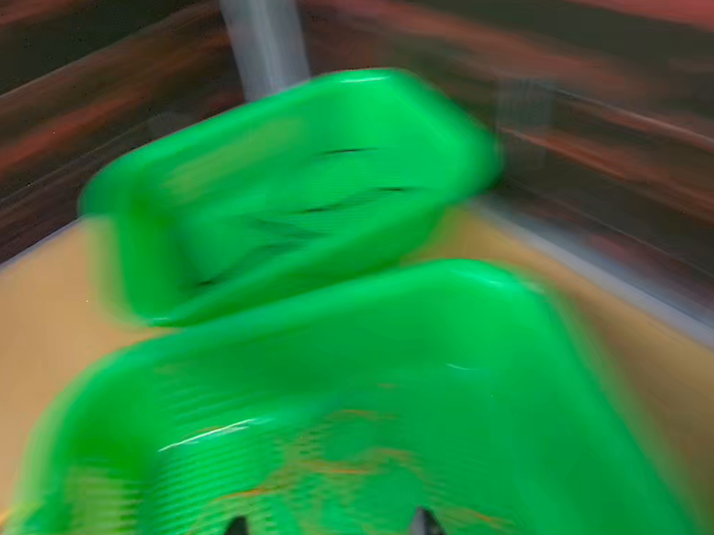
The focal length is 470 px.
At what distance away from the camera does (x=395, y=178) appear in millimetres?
593

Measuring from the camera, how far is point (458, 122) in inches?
20.24

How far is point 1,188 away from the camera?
2.001 ft

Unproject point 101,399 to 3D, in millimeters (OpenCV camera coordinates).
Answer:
(-191, 92, 336)

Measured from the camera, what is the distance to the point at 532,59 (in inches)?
16.91

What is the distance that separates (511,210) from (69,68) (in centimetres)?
59.4

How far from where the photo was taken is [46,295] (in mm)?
544

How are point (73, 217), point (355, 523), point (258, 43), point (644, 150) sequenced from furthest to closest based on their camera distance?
1. point (258, 43)
2. point (73, 217)
3. point (644, 150)
4. point (355, 523)

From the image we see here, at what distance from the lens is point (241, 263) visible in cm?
53.2

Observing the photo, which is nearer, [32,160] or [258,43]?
[32,160]

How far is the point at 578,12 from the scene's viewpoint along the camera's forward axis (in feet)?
1.24

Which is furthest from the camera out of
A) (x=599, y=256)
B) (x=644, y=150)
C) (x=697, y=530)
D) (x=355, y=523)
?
(x=599, y=256)

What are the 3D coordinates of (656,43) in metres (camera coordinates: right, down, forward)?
(0.212, -0.150, 0.351)

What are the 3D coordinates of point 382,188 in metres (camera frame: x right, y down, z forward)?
(0.031, -0.092, 0.586)

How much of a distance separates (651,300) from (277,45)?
0.62m

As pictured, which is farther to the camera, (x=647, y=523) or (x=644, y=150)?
(x=644, y=150)

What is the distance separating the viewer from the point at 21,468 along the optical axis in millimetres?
407

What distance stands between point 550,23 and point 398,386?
0.31m

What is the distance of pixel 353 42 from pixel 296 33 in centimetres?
13.9

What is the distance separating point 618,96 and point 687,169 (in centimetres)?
7.4

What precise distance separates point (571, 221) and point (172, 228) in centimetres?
44.9

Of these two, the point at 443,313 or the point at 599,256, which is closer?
the point at 443,313

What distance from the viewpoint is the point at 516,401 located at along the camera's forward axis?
372 millimetres
